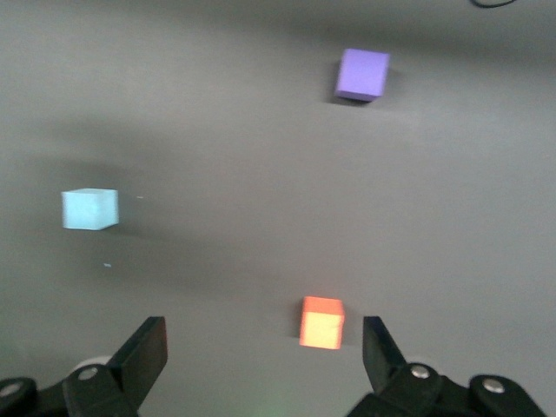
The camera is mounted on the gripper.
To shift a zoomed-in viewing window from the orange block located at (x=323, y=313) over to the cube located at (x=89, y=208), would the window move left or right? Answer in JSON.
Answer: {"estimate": "left"}
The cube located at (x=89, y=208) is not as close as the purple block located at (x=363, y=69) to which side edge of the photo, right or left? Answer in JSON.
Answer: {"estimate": "right"}
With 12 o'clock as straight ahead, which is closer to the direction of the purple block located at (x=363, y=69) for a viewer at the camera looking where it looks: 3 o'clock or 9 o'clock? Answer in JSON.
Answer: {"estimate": "3 o'clock"}
